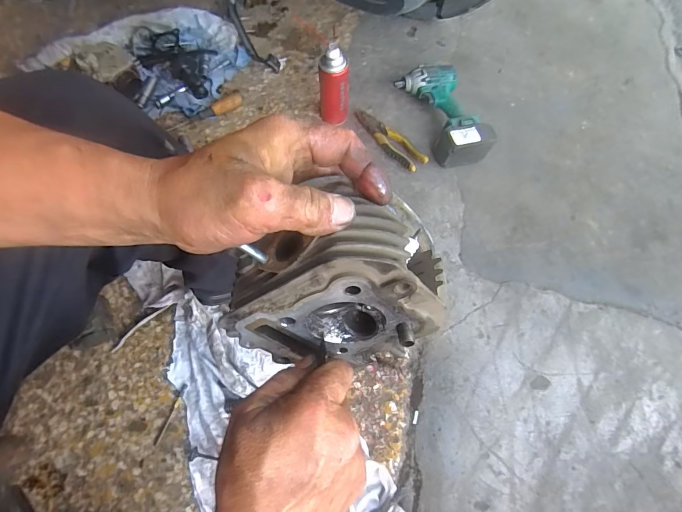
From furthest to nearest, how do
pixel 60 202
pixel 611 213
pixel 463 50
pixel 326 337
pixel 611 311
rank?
1. pixel 463 50
2. pixel 611 213
3. pixel 611 311
4. pixel 326 337
5. pixel 60 202

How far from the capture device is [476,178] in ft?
2.682

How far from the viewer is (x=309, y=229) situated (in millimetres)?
204

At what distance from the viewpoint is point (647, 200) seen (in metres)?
0.899

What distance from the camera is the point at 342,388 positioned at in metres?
0.239

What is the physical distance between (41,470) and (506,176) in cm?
98.9

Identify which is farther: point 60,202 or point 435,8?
point 435,8

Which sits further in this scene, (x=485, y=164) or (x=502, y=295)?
(x=485, y=164)

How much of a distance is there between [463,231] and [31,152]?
0.700m

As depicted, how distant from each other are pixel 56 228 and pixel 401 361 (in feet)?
1.803

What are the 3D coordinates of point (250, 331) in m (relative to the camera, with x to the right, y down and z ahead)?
(-0.060, 0.051, 0.256)

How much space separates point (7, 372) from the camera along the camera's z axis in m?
0.289

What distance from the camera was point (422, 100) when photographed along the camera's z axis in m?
0.852

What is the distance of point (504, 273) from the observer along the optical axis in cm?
75.1

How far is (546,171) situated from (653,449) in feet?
1.882

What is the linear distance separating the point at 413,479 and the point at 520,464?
0.189m

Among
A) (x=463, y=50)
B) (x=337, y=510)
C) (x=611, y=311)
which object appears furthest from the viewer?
(x=463, y=50)

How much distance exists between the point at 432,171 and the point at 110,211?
699 mm

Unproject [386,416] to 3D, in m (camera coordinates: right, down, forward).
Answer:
(0.074, 0.260, 0.622)

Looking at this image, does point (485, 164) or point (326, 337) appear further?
point (485, 164)

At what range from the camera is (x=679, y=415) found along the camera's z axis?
0.725 metres

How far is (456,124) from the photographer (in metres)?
0.783

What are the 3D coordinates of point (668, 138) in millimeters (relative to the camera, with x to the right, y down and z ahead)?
(842, -302, 983)
